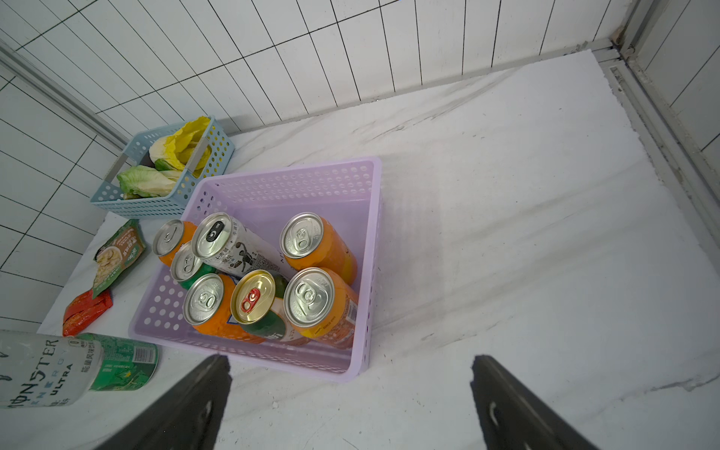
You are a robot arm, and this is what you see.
**how far from the orange can located at [321, 300] are the gripper tips right now
Tell me briefly.**
That's about 0.148 m.

